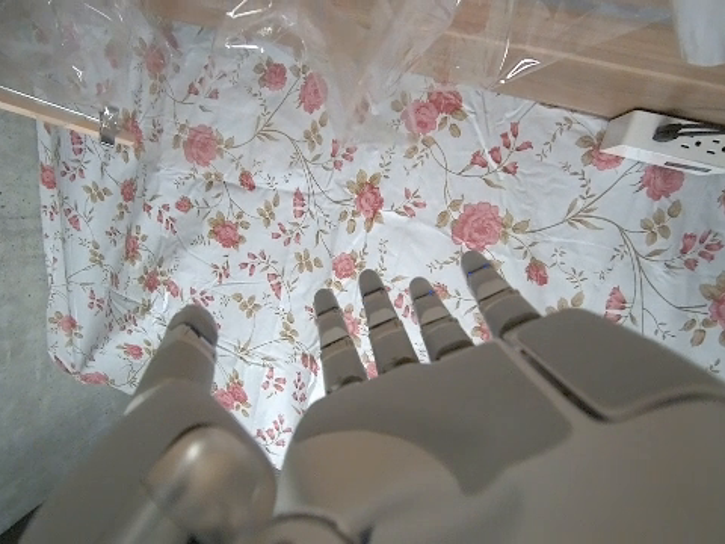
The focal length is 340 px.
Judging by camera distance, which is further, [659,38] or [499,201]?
[499,201]

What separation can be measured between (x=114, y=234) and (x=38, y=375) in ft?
2.168

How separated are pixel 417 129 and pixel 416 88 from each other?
0.061 meters

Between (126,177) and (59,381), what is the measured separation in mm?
858

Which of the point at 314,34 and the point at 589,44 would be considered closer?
the point at 589,44

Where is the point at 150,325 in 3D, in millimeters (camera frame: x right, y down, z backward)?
(-545, 127, -836)

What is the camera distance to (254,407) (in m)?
0.808

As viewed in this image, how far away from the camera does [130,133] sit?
769 mm

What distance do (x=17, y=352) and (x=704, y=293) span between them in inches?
66.40

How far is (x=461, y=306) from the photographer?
638 mm

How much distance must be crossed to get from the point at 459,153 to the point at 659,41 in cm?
28.8

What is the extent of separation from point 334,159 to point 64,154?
0.696 meters

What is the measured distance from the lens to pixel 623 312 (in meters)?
0.571

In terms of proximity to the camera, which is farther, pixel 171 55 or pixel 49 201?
pixel 49 201

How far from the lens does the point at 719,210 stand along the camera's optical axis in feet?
1.734

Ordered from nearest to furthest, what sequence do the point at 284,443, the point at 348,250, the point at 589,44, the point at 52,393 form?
the point at 589,44 < the point at 348,250 < the point at 284,443 < the point at 52,393

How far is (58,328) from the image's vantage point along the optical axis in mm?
957

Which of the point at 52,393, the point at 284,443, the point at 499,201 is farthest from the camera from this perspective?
the point at 52,393

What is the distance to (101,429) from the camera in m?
1.430

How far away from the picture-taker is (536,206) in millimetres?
580

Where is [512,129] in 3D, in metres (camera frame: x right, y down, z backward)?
(0.247, -0.216, -0.571)

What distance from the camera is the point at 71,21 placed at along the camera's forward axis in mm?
727

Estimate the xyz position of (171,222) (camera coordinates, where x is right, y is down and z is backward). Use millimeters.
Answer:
(-452, -106, -777)
